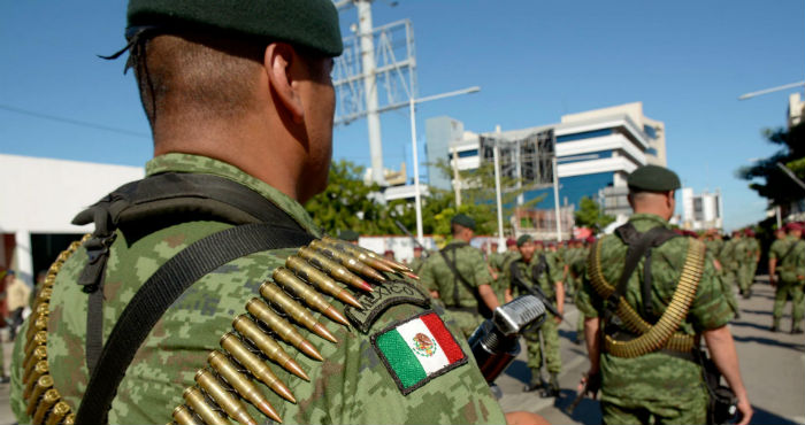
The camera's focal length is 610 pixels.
**I want the one farther from the camera, the point at (280, 83) or the point at (614, 363).**
the point at (614, 363)

**distance from camera to the black cap near (653, 179), in feet? No need to be exact. Don't use digits.**
nine feet

**Tell me how far into the scene the camouflage jacket near (657, 365) sits, measured from the camera. Use feet. No need to be exact. Don't use digits.**
eight feet

**how far away is the point at (280, 83) from the black cap near (653, 179)
Use feet. No need to be exact. Don't use digits.**
seven feet

**Are the camera and the point at (395, 356) separated by more than 4 feet?**
nope

**Range to the point at (222, 107), in feet? No need to be exact. Don't use digits.**
four feet

